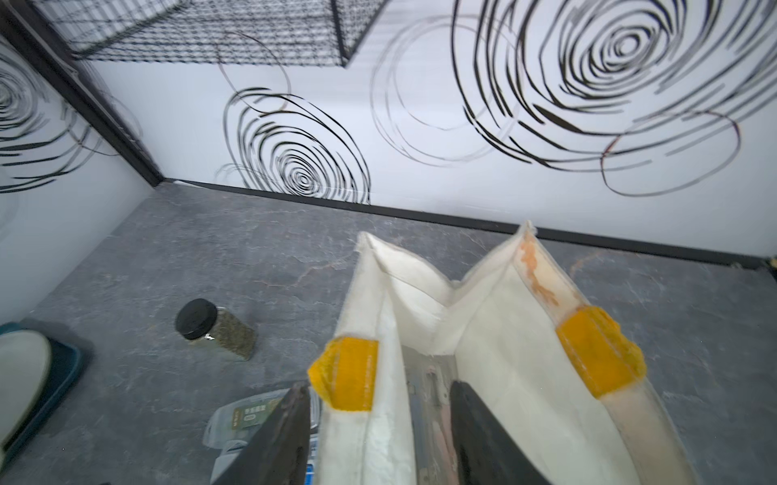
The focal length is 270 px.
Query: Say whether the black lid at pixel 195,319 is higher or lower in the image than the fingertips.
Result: higher
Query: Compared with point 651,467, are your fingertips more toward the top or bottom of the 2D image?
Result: top
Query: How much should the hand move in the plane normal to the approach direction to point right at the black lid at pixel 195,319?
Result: 212 mm left; 124 mm down
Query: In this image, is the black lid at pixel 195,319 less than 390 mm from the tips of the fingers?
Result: yes
